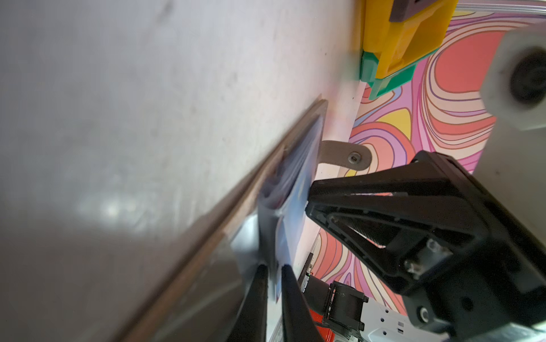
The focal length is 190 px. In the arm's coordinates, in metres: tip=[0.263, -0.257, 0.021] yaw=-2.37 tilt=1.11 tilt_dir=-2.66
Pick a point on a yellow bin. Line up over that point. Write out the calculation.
Yellow bin: at (399, 43)
Spot straight below the gripper: (273, 278)
Error right in the image ≈ 0.183 m
Error up in the image ≈ 0.068 m
Image right, in the arm's axes = (cos(yaw), sin(yaw)) = (cos(-2.37), sin(-2.37)) = (-0.717, -0.697)
Image up, in the arm's axes = (-sin(yaw), cos(yaw)) = (0.697, -0.717)
Move = error right × image right + error up × image up = 0.183 × (-0.717, -0.697) + 0.068 × (0.697, -0.717) = (-0.084, -0.176) m
New position = tip + move = (0.263, -0.257) + (-0.084, -0.176) = (0.179, -0.433) m
Distance to move = √((-0.084)² + (-0.176)²) = 0.195 m
Lined up before moving (within 0.02 m)? 0.195 ≥ 0.02, so no
